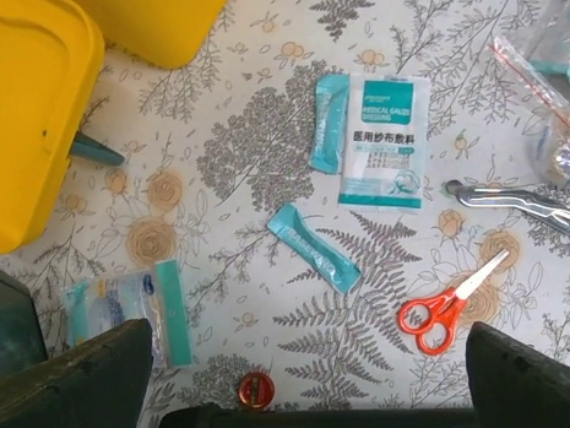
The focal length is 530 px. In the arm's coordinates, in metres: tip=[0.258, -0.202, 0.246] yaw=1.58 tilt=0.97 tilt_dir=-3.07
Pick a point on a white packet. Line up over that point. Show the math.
White packet: at (386, 126)
Where the gripper would land: (338, 320)
Gap right in the image: about 0.035 m
Gap up in the image: about 0.140 m
Image right, in the arm's axes = (cos(yaw), sin(yaw)) = (cos(1.58), sin(1.58)) = (-0.009, 1.000)
Image up, in the arm's axes = (-sin(yaw), cos(yaw)) = (-1.000, -0.009)
Move = gap right * image right + gap up * image up = 0.035 * (-0.009, 1.000) + 0.140 * (-1.000, -0.009) = (-0.140, 0.034) m
Goal = tip + move = (0.258, -0.202) + (-0.140, 0.034) = (0.118, -0.168) m
Distance to move = sqrt((-0.140)^2 + 0.034^2) = 0.144 m
Lined up before the move (within 0.02 m)? 0.144 >= 0.02, so no
